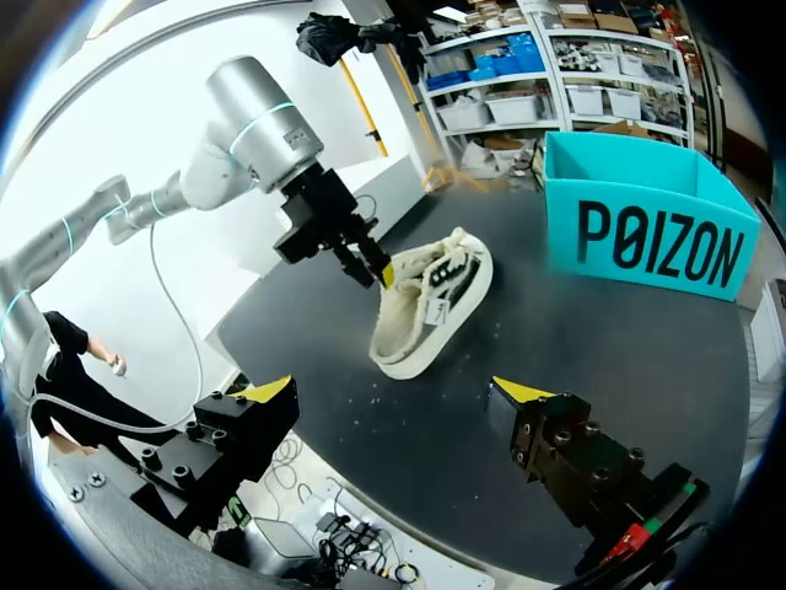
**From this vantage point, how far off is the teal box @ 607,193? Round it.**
The camera is 9 inches from the teal box @ 607,193.

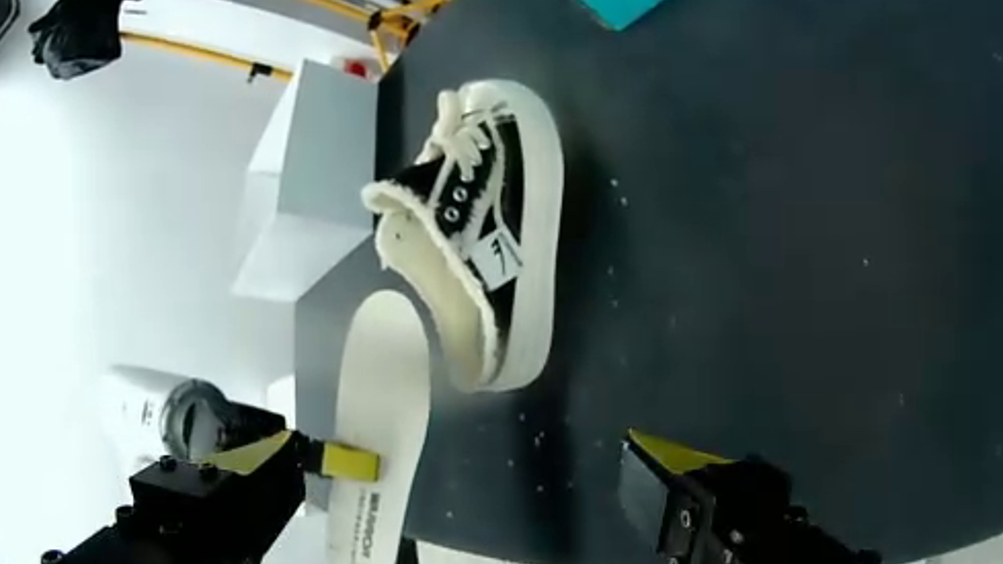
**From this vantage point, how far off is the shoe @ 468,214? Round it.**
The camera is 11 inches from the shoe @ 468,214.

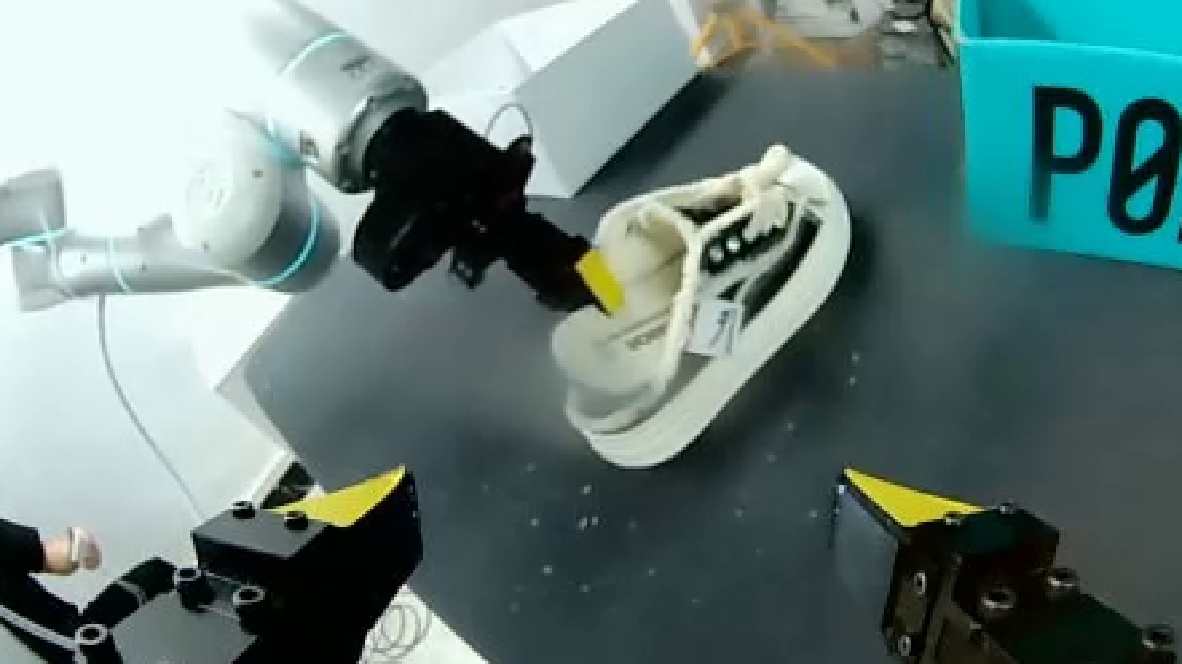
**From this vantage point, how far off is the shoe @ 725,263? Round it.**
The camera is 13 inches from the shoe @ 725,263.

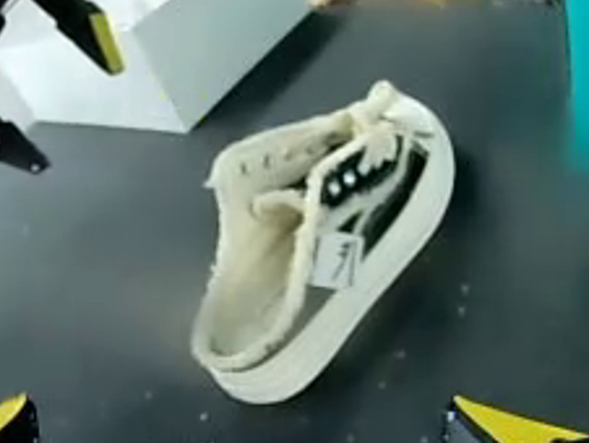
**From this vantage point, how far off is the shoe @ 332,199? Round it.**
The camera is 13 inches from the shoe @ 332,199.

